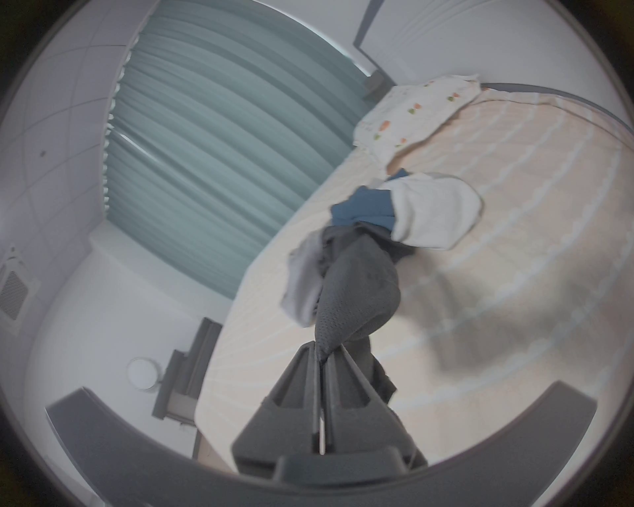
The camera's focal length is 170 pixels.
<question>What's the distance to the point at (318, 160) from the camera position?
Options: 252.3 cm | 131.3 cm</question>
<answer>131.3 cm</answer>
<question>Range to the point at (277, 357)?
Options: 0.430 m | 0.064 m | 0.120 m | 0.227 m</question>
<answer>0.430 m</answer>
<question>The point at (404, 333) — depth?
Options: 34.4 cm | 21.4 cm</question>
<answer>21.4 cm</answer>
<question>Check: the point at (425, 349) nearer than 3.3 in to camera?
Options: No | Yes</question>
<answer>No</answer>
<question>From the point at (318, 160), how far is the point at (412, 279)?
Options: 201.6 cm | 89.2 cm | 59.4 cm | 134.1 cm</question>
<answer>134.1 cm</answer>
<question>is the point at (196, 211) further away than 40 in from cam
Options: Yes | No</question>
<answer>Yes</answer>
